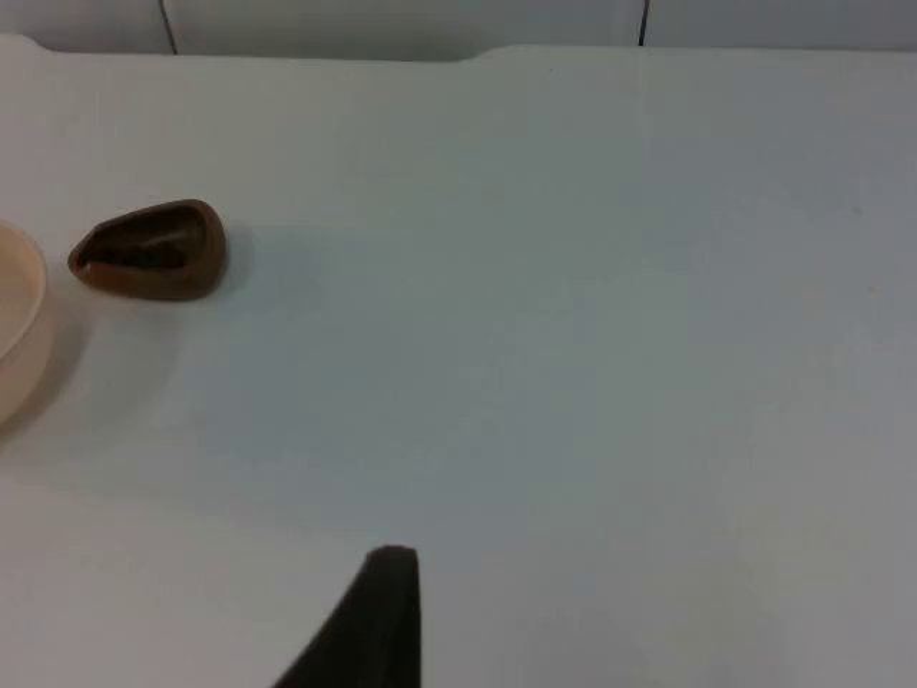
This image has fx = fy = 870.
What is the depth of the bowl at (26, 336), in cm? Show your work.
Actual span ≈ 8.9 cm
Edge pixels: (26, 235), (26, 397)
Span in the image = 397 − 235 = 162 px
Depth = focal length × actual span / span in the image = 870 × 8.9 / 162 = 47.8 cm
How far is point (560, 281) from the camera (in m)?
0.55
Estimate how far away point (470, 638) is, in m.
0.40
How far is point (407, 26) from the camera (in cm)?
73.1
